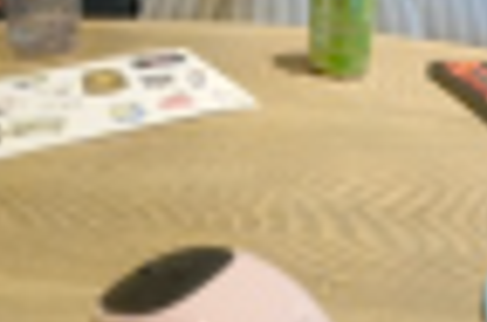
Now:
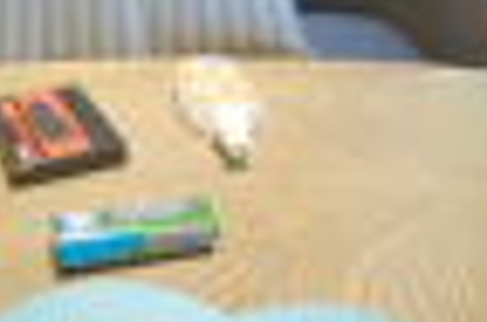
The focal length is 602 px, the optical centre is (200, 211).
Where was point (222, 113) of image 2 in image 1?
out of view
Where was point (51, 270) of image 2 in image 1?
out of view
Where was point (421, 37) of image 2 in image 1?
out of view
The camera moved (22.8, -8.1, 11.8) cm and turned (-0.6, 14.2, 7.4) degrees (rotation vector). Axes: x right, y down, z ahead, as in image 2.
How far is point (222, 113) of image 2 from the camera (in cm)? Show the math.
Same point in image 1: out of view, so can't triangulate
Estimated depth ≈ 42.2 cm
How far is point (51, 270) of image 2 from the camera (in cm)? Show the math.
Same point in image 1: out of view, so can't triangulate
Estimated depth ≈ 30.3 cm
